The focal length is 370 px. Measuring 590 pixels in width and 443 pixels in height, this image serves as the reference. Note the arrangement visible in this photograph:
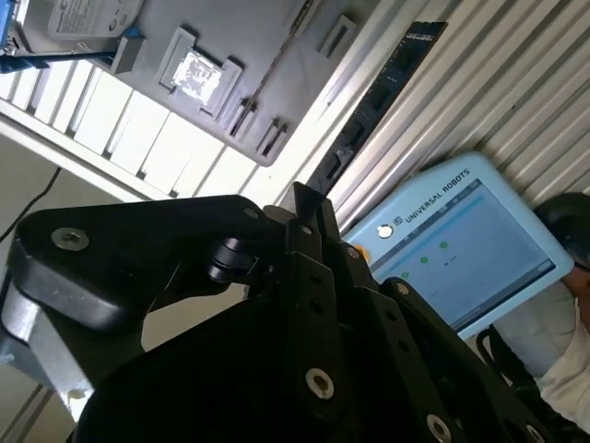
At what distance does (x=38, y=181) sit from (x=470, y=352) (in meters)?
0.488

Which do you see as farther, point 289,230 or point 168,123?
point 168,123

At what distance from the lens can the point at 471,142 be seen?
15.08 inches

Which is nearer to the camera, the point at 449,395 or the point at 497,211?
the point at 449,395

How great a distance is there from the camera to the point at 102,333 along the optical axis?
68 millimetres

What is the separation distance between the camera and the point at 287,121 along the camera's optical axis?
1.189 ft

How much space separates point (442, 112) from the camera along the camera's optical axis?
14.52 inches

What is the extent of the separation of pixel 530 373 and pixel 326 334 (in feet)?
3.849

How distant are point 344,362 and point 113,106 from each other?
1.231 feet

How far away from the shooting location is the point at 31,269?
6.5 centimetres

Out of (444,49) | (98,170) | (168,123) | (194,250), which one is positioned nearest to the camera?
(194,250)

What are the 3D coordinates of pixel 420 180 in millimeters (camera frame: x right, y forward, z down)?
(128, 370, -41)

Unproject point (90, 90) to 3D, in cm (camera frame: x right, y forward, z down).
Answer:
(-20.0, 35.4, -12.7)

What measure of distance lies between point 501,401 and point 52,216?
105 millimetres

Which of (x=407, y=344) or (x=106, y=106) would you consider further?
(x=106, y=106)

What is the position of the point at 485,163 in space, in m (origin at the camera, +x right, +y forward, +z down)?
(0.191, 0.361, -0.057)

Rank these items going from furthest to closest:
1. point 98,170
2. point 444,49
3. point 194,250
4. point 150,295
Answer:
point 98,170 → point 444,49 → point 194,250 → point 150,295

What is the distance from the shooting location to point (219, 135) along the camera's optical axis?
1.203 ft

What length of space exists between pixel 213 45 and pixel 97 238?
0.303 metres

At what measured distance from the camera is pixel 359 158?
391mm

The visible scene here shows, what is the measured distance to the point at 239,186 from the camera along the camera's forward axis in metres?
0.404

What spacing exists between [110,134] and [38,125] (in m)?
0.072

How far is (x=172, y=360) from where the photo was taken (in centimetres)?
6.5
